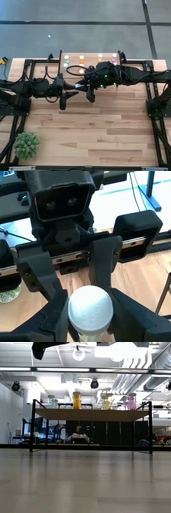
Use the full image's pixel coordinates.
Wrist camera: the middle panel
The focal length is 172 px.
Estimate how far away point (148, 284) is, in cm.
50.5
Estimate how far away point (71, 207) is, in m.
0.142
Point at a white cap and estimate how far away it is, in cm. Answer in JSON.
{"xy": [89, 310], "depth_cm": 9.5}
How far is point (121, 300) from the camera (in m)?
0.086
